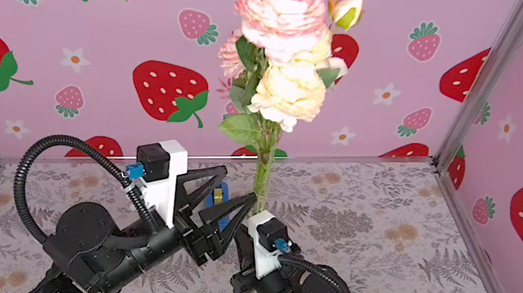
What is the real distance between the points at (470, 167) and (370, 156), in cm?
23.5
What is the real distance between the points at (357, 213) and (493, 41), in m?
0.461
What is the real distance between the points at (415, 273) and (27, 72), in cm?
96.3
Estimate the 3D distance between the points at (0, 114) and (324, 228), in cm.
81.5
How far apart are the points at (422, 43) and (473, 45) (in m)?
0.112
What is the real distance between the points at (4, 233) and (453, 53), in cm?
108.0
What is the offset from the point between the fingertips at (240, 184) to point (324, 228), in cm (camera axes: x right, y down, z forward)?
24.9, 7.8, 52.7
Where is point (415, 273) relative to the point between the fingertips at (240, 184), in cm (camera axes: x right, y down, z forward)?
42.2, 17.0, 44.6
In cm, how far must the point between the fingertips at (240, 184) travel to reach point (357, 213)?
64.8
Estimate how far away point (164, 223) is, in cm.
53.5
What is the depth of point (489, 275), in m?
1.074
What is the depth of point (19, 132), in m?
1.202
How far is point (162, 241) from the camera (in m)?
0.534
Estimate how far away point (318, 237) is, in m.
1.082
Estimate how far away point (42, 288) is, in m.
0.520
